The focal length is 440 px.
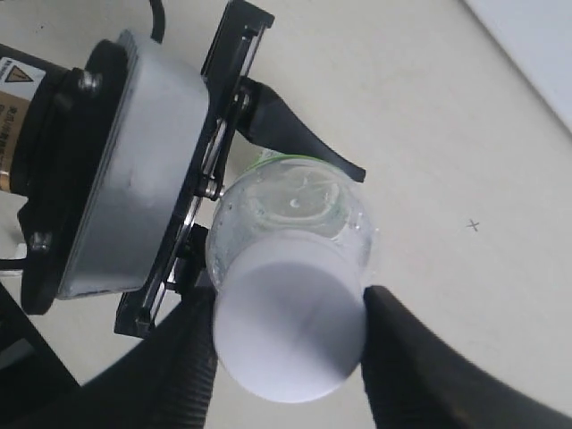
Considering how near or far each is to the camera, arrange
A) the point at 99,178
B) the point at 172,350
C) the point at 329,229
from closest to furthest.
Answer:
the point at 172,350 → the point at 99,178 → the point at 329,229

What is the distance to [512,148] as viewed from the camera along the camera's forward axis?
12.62 inches

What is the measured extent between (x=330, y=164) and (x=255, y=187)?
0.120ft

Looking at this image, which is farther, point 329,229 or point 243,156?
point 243,156

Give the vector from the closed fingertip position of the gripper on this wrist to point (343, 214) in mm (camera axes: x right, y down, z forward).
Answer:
(18, -28, 29)

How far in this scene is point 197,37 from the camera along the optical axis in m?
0.345

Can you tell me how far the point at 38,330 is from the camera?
0.363 meters

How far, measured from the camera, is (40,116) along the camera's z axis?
0.540ft

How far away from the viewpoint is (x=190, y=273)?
0.207 m

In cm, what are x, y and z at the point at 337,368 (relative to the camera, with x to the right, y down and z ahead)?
(1.3, 4.3, 11.0)

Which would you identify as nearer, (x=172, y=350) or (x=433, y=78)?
(x=172, y=350)

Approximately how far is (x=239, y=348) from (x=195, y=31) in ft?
0.964

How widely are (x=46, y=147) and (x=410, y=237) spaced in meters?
0.249

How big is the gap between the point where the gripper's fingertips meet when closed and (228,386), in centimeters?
25.3

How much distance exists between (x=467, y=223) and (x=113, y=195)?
0.275m

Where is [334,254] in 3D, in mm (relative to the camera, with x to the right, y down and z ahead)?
(13, 15, 114)

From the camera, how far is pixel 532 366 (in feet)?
1.039

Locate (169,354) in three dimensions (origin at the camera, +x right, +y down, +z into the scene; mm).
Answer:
(-21, 29, 83)

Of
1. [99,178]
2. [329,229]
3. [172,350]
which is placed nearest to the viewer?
[172,350]

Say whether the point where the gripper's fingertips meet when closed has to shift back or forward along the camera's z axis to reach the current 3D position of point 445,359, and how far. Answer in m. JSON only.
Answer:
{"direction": "back", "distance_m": 0.039}

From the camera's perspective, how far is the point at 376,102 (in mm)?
332

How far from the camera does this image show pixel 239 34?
18.9 cm

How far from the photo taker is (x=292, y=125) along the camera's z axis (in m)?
0.194

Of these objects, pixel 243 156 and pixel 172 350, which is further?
pixel 243 156

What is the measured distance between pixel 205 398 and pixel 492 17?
0.326 meters

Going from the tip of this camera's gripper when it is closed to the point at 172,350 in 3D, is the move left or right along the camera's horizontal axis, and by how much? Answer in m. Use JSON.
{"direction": "left", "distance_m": 0.023}

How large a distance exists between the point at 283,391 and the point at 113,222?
62mm
